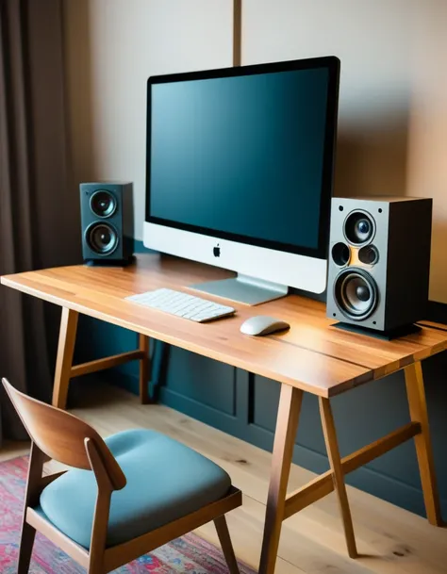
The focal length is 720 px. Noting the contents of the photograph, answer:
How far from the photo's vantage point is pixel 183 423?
9.11ft

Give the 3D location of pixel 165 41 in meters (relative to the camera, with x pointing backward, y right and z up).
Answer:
(-2.59, -0.21, 0.89)

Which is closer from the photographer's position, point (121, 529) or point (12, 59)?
point (121, 529)

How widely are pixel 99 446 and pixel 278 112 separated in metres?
1.04

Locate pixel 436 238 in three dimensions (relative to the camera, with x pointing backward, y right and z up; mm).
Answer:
(-1918, 569, 129)

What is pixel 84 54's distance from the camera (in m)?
2.95

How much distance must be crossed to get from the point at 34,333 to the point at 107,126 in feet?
2.90

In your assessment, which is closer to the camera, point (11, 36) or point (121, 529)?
point (121, 529)

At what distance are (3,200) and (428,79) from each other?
159 cm

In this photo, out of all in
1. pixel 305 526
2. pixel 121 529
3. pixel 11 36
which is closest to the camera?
pixel 121 529

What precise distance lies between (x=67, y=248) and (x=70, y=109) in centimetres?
59

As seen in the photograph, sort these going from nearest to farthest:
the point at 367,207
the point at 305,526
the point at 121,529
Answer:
1. the point at 121,529
2. the point at 367,207
3. the point at 305,526

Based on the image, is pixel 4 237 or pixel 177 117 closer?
pixel 177 117

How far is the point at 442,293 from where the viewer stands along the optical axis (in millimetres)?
1929

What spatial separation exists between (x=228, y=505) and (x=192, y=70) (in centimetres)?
155

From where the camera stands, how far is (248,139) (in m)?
1.98

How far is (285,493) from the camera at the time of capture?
1.55m

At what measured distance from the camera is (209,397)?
108 inches

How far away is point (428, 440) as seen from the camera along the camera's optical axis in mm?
1956

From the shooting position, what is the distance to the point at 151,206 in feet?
7.73

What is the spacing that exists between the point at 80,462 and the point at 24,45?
1.95 metres

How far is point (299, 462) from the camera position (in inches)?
95.7

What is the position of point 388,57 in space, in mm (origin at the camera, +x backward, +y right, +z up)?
(-1945, 447, 622)
